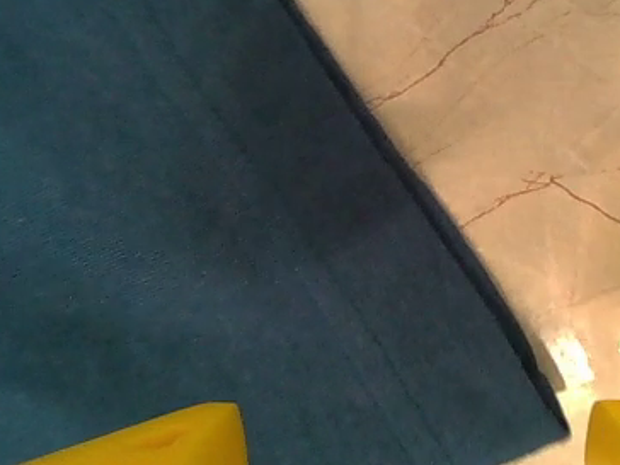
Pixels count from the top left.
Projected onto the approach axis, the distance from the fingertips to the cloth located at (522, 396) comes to 2 cm.
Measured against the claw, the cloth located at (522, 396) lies right.
